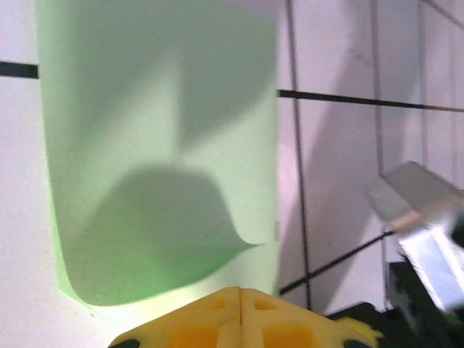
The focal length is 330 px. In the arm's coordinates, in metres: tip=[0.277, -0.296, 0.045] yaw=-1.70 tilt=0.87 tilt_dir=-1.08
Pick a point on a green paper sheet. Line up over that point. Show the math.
Green paper sheet: pixel (157, 73)
Going straight down, the gripper lands at: (165, 278)
Offset right in the image ≈ -0.005 m
Offset up in the image ≈ 0.075 m
Image right, in the arm's axes = (cos(yaw), sin(yaw)) = (cos(-1.70), sin(-1.70)) = (-0.129, -0.992)
Image up, in the arm's axes = (-sin(yaw), cos(yaw)) = (0.992, -0.129)
Move = offset right × image right + offset up × image up = -0.005 × (-0.129, -0.992) + 0.075 × (0.992, -0.129) = (0.075, -0.005) m
Target = tip + move = (0.277, -0.296) + (0.075, -0.005) = (0.352, -0.301) m
Length of the move = √(0.075² + (-0.005)²) = 0.075 m
Lined up before the move (within 0.02 m)? 0.075 ≥ 0.02, so no
